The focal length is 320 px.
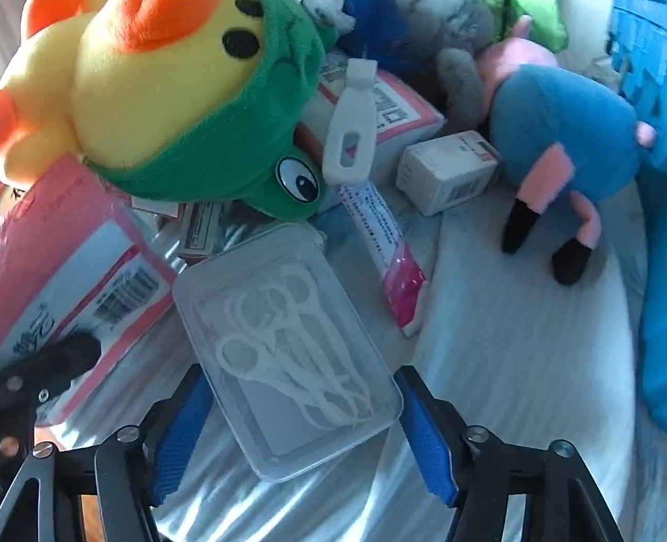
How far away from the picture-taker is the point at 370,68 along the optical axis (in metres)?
0.138

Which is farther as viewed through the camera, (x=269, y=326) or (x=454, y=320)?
(x=454, y=320)

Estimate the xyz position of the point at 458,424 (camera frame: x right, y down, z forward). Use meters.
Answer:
(0.038, 0.044, 0.081)

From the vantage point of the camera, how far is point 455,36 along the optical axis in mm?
177

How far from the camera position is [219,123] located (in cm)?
9.3

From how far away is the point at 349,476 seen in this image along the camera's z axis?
0.359 feet

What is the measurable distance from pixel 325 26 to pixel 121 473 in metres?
0.202

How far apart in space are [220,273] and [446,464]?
0.328 ft

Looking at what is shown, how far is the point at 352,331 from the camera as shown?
11.2 cm

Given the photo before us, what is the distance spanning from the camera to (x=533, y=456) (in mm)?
67

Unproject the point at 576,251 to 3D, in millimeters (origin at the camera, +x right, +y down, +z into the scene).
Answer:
(132, -12, 136)

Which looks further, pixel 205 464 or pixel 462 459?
pixel 205 464

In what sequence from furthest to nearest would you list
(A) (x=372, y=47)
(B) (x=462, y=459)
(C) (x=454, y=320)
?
(A) (x=372, y=47) > (C) (x=454, y=320) > (B) (x=462, y=459)

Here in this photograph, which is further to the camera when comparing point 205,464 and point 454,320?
point 454,320

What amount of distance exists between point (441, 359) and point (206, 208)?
0.128 m

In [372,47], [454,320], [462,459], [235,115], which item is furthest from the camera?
[372,47]

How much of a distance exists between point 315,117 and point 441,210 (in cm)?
8.0

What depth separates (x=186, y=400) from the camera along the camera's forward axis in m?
0.085

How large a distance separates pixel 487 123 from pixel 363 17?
10.3 centimetres

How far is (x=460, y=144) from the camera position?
0.158 m

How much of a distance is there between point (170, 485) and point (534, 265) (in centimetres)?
19.0

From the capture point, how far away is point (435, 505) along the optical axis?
0.332 feet

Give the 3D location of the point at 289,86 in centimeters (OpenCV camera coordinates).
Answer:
(-1.5, -6.8, 10.3)
